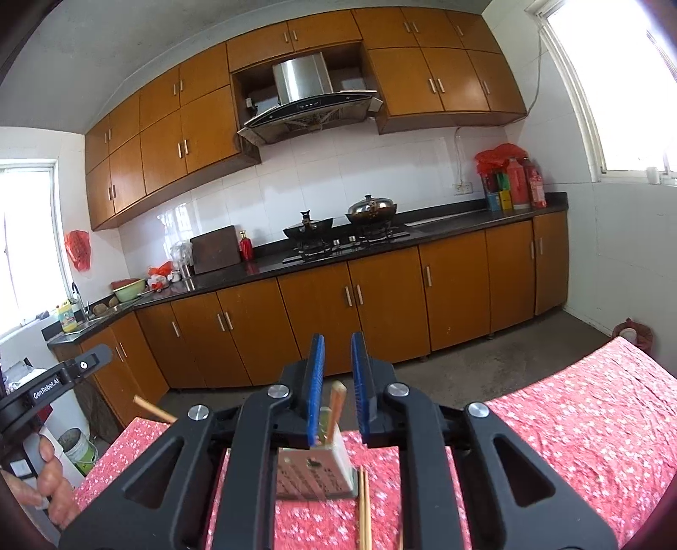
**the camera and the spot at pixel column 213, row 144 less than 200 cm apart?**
Yes.

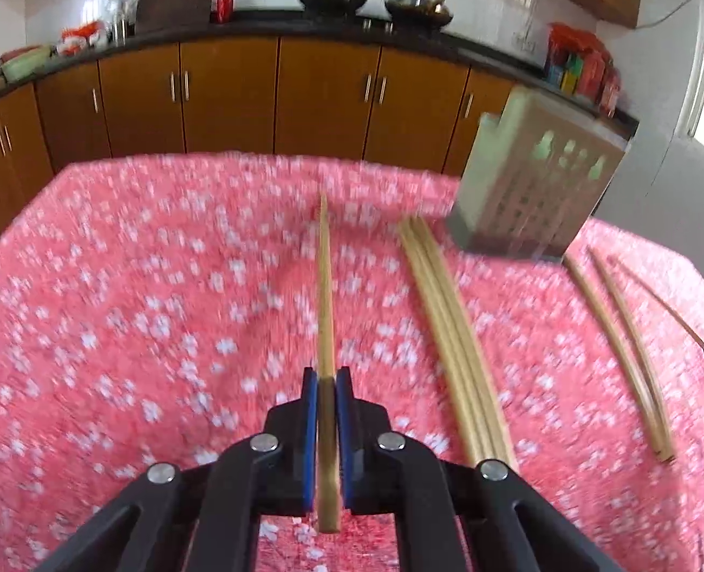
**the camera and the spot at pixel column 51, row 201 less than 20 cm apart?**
No.

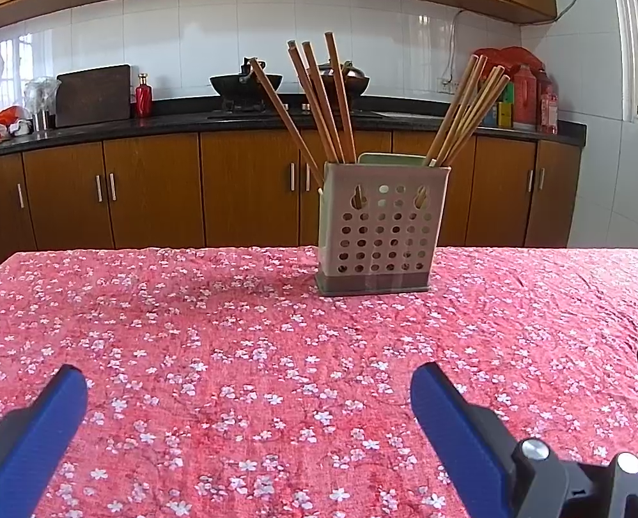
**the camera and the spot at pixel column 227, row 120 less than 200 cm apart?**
Yes.

